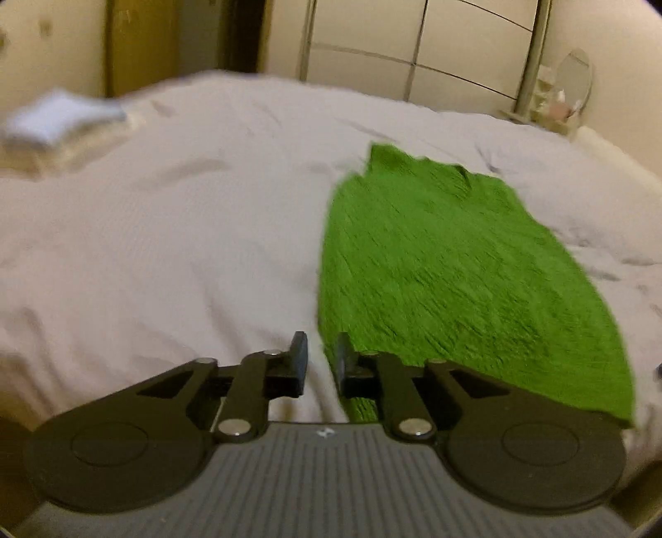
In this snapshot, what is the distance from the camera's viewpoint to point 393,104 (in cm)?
103.8

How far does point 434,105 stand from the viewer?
5.984 ft

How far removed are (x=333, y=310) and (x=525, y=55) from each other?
2.40 m

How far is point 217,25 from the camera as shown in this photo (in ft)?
6.65

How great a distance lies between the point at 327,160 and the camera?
524mm

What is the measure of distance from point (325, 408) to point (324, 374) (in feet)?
0.08

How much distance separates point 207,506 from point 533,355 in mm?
263

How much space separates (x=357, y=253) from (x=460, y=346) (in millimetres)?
122

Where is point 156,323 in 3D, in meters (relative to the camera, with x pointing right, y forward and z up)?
(-0.127, 0.203, -0.041)

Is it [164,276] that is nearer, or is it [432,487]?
[432,487]

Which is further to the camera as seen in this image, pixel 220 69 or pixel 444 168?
pixel 220 69

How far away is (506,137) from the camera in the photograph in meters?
0.78

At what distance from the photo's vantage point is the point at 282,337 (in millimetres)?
218

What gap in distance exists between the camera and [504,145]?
2.423 feet

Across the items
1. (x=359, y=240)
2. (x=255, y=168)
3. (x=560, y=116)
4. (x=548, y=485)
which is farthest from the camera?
(x=560, y=116)

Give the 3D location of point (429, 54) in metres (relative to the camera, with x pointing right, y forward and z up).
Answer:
(0.674, 1.604, 1.403)

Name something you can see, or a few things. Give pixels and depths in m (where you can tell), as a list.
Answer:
- pale bed sheet (166,248): 0.266 m
- green knitted garment (435,269)
- round mirror (575,75)
- wardrobe (435,50): 1.577 m

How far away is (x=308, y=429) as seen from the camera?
61mm
